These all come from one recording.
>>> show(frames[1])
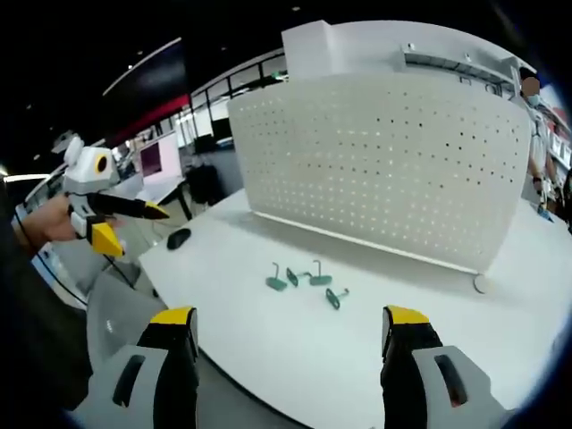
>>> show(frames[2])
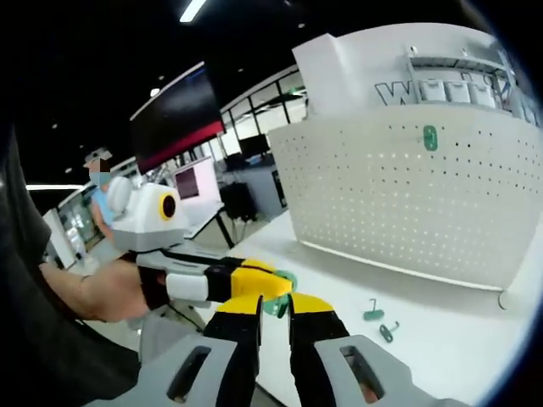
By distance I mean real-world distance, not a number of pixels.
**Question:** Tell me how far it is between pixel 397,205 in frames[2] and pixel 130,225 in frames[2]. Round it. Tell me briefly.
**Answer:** Looks like 41 centimetres.

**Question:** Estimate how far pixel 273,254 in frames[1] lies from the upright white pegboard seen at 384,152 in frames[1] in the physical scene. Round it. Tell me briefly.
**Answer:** They're about 33 centimetres apart.

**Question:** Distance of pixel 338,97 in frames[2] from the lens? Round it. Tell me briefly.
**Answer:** Depth: 212 centimetres.

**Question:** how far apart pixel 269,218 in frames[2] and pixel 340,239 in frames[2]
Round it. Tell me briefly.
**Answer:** About 239 centimetres, straight-line.

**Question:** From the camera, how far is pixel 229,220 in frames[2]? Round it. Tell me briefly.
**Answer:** It's about 309 centimetres away.

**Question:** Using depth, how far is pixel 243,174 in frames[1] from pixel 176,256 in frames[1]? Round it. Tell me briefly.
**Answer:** Close to 32 centimetres.

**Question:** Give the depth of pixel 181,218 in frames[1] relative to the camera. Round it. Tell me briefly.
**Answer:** About 260 centimetres.

